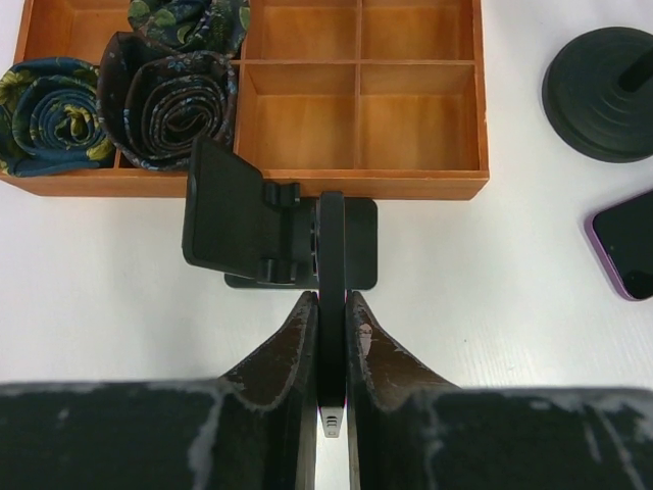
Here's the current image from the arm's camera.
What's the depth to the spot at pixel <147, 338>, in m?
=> about 0.332m
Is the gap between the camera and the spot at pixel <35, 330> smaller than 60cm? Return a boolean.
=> true
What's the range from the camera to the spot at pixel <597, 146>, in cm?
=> about 32.8cm
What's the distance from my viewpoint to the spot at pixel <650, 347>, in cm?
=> about 30.9cm
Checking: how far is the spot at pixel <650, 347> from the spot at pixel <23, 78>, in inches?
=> about 19.2in
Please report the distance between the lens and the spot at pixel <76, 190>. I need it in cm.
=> about 34.0cm
